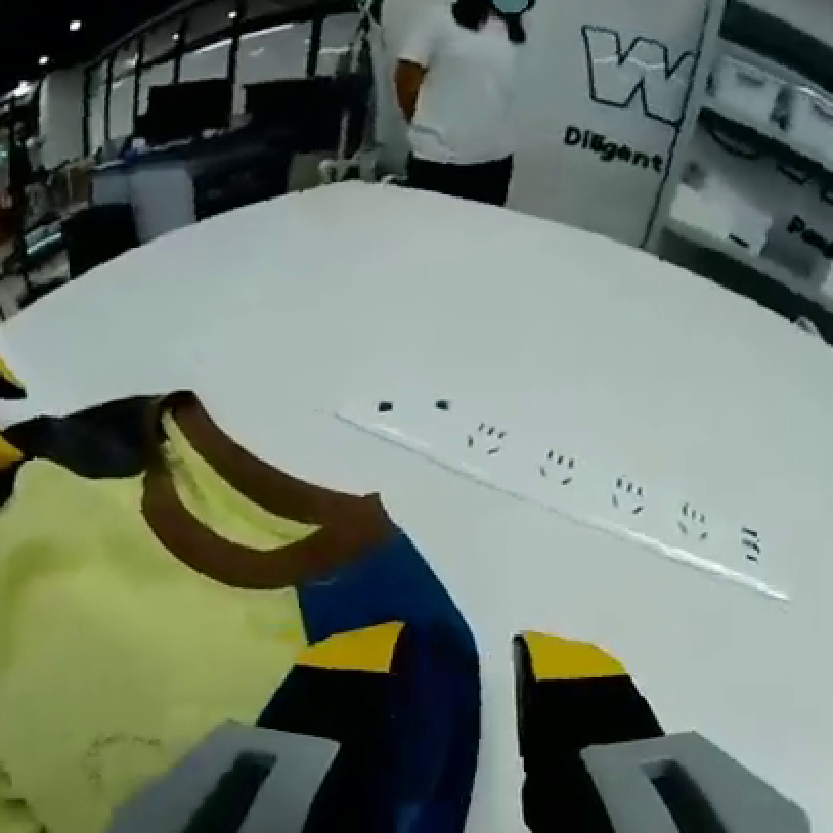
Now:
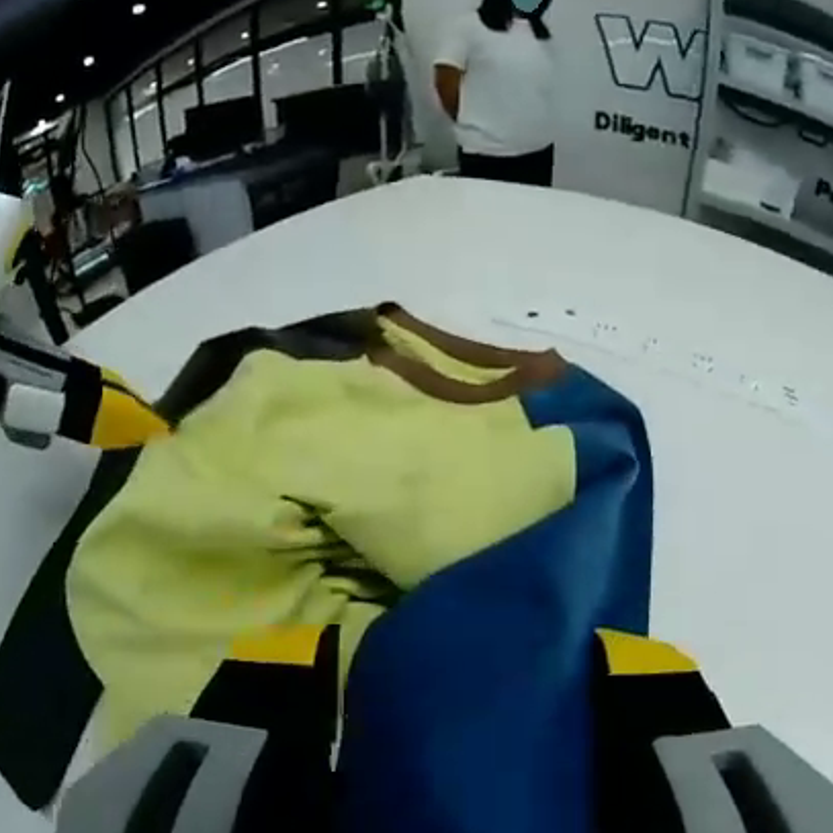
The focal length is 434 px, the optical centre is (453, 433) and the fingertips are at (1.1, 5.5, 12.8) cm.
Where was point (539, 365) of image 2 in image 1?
[346, 526]
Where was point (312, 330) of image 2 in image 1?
[105, 424]
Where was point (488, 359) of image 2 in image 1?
[289, 502]
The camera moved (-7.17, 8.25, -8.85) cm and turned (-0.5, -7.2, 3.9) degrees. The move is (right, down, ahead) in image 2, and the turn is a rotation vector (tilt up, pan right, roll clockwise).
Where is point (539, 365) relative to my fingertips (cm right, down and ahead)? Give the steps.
In image 1: (346, 526)
Lens distortion: small
Without the rotation = (346, 526) rotated by (0.5, 7.2, -3.9) degrees = (409, 525)
Shift in y = 525 - 365 = 160 px
Pixels from centre = 525 - 433 = 92 px
Depth = (focal length * move down - pixels from centre * move ahead) / shift = (434 * 8.25 - 92 * (-8.85)) / 160 = (3580.5 - (-814.2)) / 160 = 4394.7 / 160 = 27.5 cm
Right of the camera ≈ 5.6 cm
Down from the camera ≈ -4.4 cm
Offset = (right, down, depth) - fingertips = (5.6, -4.4, 27.5) - (1.1, 5.5, 12.8) = (4.5, -9.9, 14.7) cm
If I closed now, would that point be between the fingertips? no
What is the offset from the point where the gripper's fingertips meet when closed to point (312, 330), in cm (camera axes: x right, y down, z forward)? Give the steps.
In image 1: (105, 424)
Lens distortion: too large to triangulate
Estimated depth ≈ 30.2 cm
Right of the camera ≈ -10.4 cm
Down from the camera ≈ -7.6 cm
Offset = (right, down, depth) - fingertips = (-10.4, -7.6, 30.2) - (1.1, 5.5, 12.8) = (-11.5, -13.1, 17.4) cm
If I closed now, would that point be between the fingertips? no
